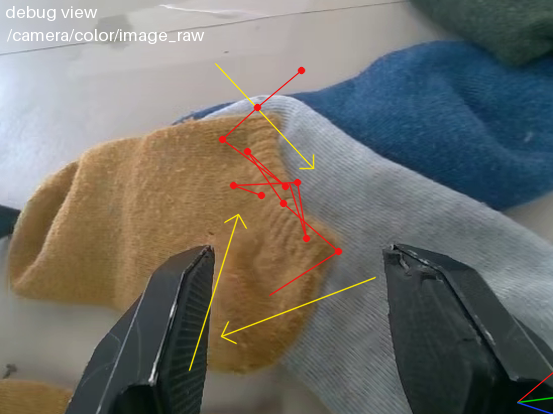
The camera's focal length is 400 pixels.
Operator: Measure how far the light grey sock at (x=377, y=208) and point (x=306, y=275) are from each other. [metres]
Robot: 0.036 m.
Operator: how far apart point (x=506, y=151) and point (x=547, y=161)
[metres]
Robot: 0.012 m.
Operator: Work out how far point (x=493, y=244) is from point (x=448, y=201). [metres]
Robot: 0.017 m.
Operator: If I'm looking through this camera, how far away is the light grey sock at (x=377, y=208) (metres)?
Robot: 0.127 m.
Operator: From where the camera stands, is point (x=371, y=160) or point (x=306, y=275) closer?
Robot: Point (x=306, y=275).
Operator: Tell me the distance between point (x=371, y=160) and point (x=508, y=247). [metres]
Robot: 0.048 m.
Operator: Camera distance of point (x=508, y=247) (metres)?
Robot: 0.111 m.
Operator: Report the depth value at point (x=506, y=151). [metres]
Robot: 0.128 m.
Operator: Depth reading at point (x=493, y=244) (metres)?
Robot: 0.113 m.
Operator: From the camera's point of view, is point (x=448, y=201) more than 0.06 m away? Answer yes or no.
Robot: Yes.
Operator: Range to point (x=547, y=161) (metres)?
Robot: 0.126 m.
